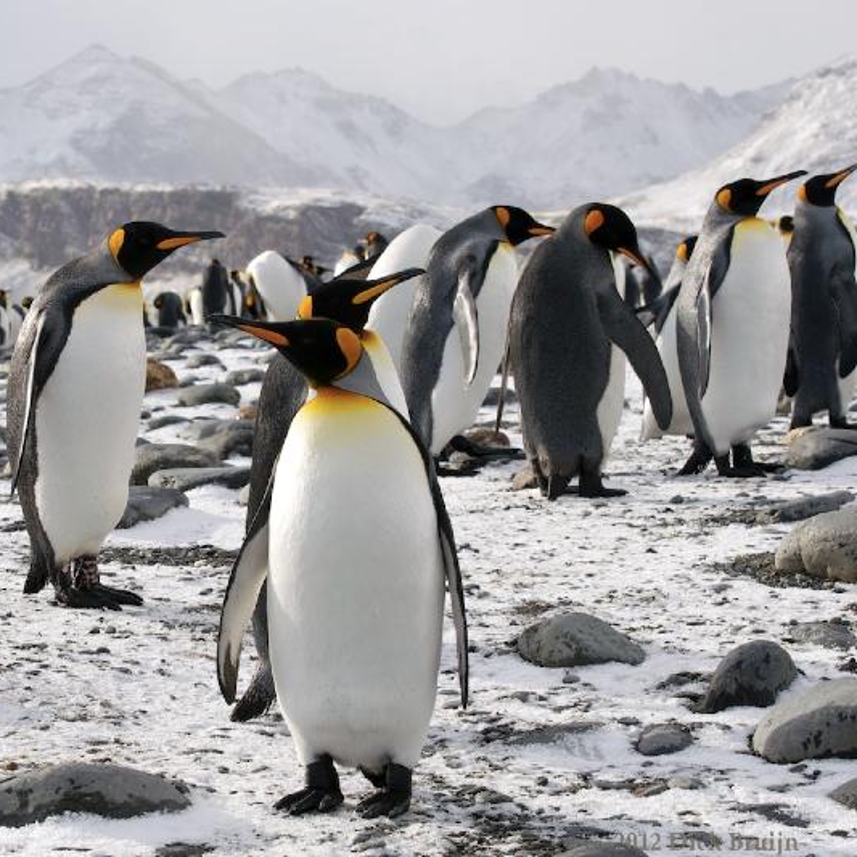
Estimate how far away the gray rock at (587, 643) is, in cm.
755.9
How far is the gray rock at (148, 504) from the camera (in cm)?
1264.8
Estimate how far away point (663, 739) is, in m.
6.102
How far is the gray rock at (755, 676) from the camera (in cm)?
658.6
